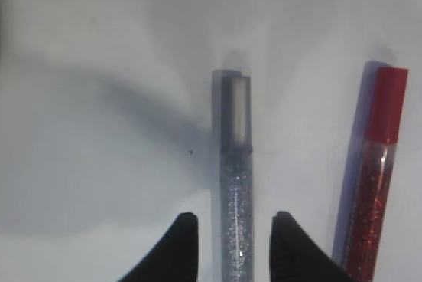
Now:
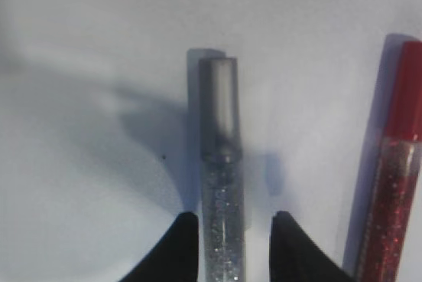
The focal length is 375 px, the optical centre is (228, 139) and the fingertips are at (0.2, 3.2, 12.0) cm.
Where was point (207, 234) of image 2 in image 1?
[224, 213]
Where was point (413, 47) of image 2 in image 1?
[386, 71]
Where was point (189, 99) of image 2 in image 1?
[212, 107]
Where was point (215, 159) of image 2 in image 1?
[232, 153]
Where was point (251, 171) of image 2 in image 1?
[259, 164]
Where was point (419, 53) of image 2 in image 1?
[390, 75]
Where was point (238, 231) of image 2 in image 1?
[249, 210]
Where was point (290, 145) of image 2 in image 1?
[290, 145]
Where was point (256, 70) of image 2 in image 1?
[264, 87]
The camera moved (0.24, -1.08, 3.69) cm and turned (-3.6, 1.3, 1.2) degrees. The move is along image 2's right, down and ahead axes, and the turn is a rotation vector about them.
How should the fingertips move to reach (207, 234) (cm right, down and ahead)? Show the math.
Match in image 1: (224, 213)
Lens distortion: small
Corrected for the turn = (224, 213) rotated by (3.6, -1.3, -1.2) degrees = (217, 189)
Disparity in y = 189 - 234 = -45 px
Pixels from centre = 189 - 139 = 50 px
Depth = (focal length · move down - pixels from centre · move ahead) / disparity = (375 · (-1.08) - 50 · 3.69) / (-45) = (-405 - 184.5) / (-45) = -589.5 / (-45) = 13.1 cm
Right of the camera = (x - centre x) · depth / focal length = (207 - 228) · 13.1 / 375 = -0.7 cm
Down from the camera = (y - centre y) · depth / focal length = (234 - 139) · 13.1 / 375 = 3.3 cm
From the fingertips = (right, down, depth) - fingertips = (-0.7, 3.3, 13.1) - (0.2, 3.2, 12.0) = (-0.9, 0.1, 1.1) cm
Between the fingers? maybe
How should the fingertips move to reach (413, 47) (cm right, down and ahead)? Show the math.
Match in image 1: (386, 71)
Lens distortion: small
Corrected for the turn = (386, 71) rotated by (3.6, -1.3, -1.2) degrees = (376, 44)
Disparity in x = 376 - 413 = -37 px
Pixels from centre = 376 - 228 = 148 px
Depth = (focal length · move right - pixels from centre · move ahead) / disparity = (375 · 0.24 - 148 · 3.69) / (-37) = (90 - 546.12) / (-37) = -456.12 / (-37) = 12.3 cm
Right of the camera = (x - centre x) · depth / focal length = (413 - 228) · 12.3 / 375 = 6.1 cm
Down from the camera = (y - centre y) · depth / focal length = (47 - 139) · 12.3 / 375 = -3.0 cm
From the fingertips = (right, down, depth) - fingertips = (6.1, -3.0, 12.3) - (0.2, 3.2, 12.0) = (5.9, -6.2, 0.3) cm
Between the fingers? no
